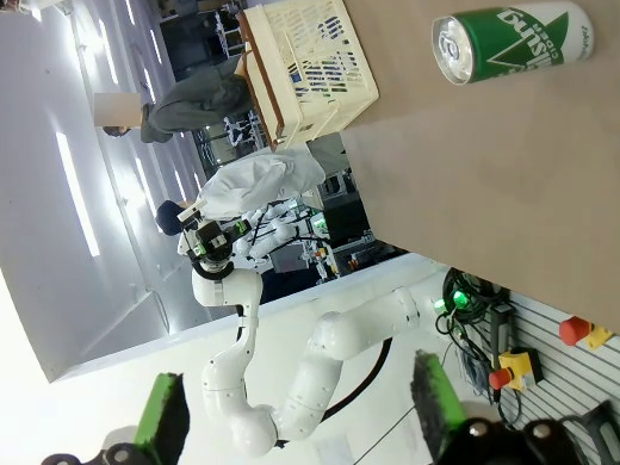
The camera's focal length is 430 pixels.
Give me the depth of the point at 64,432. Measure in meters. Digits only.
1.873
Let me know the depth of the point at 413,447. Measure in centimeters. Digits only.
202.7
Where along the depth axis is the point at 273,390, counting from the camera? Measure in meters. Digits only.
1.977
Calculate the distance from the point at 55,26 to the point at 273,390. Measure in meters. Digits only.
3.962
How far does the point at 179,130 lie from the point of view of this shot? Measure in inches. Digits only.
77.6
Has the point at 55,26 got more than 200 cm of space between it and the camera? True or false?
True.
